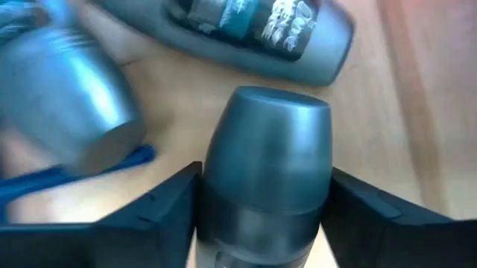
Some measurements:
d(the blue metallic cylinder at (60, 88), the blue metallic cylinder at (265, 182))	2.9 inches
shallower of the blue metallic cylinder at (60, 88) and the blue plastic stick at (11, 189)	The blue metallic cylinder
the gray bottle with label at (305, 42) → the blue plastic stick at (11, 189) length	5.7 inches
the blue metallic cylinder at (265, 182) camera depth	2.9 inches
